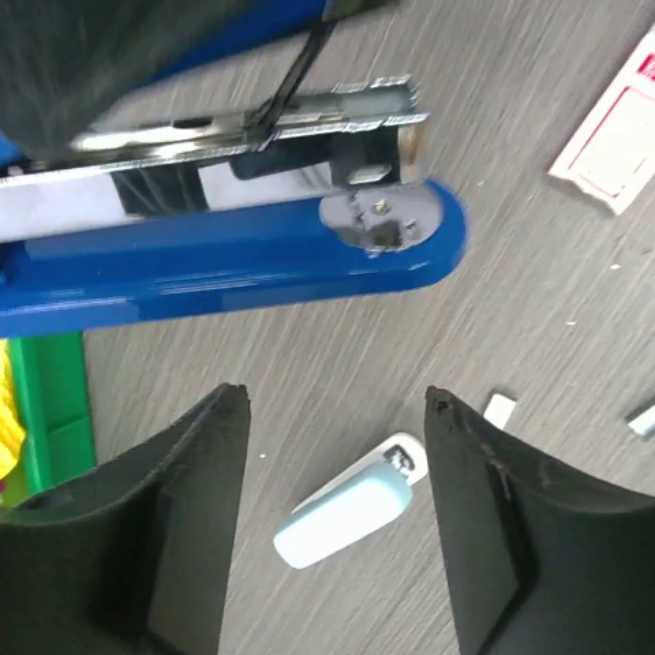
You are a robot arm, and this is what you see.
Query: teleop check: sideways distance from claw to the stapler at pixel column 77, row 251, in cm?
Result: My estimate is 5.1 centimetres to the left.
